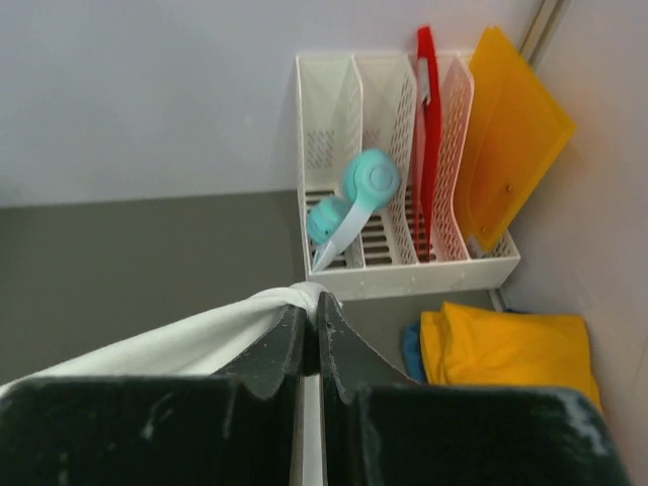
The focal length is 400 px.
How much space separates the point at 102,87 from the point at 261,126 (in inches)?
9.37

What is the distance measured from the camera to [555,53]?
547 mm

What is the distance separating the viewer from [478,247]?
60.8 centimetres

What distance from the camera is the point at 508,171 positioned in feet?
1.708

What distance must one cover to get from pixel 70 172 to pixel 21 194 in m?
0.117

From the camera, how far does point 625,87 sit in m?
0.446

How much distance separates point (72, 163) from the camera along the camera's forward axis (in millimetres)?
674

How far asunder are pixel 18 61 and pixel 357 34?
464 millimetres

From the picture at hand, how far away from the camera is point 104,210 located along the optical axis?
737 mm

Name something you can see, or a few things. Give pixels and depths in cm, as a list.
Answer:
- yellow-orange shirt [516,344]: 52.3 cm
- orange board [511,132]: 51.0 cm
- white file rack [405,268]: 59.0 cm
- red board [427,132]: 44.4 cm

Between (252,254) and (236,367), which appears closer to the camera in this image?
(236,367)

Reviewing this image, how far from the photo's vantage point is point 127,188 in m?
0.735

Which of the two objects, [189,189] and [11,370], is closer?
[11,370]

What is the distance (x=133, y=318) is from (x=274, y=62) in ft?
1.456

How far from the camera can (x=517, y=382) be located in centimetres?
50.1

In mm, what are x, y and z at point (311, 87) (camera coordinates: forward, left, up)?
(610, 19, 245)

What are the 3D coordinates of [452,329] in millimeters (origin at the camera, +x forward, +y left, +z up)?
(534, -173, -112)

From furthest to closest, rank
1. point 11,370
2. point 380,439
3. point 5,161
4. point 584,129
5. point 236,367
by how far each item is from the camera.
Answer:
1. point 5,161
2. point 11,370
3. point 584,129
4. point 236,367
5. point 380,439
